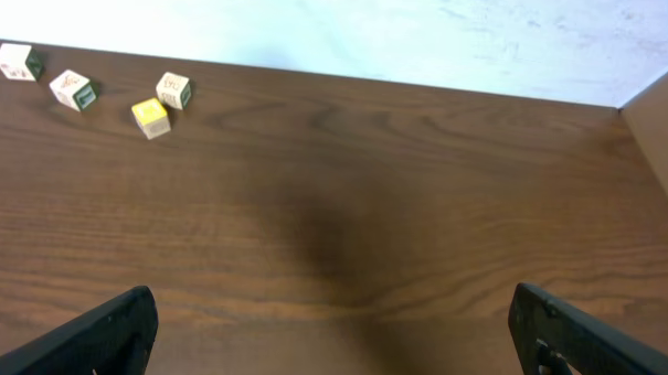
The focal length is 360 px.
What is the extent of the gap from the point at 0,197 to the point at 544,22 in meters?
0.684

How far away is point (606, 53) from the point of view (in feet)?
1.763

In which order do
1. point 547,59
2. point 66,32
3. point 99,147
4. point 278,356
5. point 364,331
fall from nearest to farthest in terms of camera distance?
point 278,356, point 364,331, point 99,147, point 66,32, point 547,59

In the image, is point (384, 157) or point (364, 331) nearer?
point (364, 331)

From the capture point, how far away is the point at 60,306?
32.7 cm

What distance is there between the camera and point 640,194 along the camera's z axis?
55.3cm

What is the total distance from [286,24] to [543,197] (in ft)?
1.401

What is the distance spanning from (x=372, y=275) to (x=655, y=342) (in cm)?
35.1

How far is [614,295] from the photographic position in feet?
1.491

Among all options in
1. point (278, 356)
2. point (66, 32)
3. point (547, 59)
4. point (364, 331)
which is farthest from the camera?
point (547, 59)

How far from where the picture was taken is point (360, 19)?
1.523 ft

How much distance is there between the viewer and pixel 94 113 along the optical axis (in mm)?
433

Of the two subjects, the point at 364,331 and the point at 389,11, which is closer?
the point at 364,331

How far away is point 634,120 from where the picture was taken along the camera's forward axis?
0.624 m

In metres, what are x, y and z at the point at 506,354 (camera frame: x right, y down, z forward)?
(0.187, 0.182, 0.391)

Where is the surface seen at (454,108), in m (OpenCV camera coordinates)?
(0.188, -0.124, 0.563)

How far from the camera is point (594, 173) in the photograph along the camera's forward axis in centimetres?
55.5

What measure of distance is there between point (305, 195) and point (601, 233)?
16.25 inches

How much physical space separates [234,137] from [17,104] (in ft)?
0.851

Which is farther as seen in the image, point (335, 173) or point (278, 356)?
point (335, 173)

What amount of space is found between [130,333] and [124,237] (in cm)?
33.3

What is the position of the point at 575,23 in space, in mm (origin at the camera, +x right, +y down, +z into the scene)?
(328, -223, 487)

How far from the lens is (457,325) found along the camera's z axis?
1.298 ft
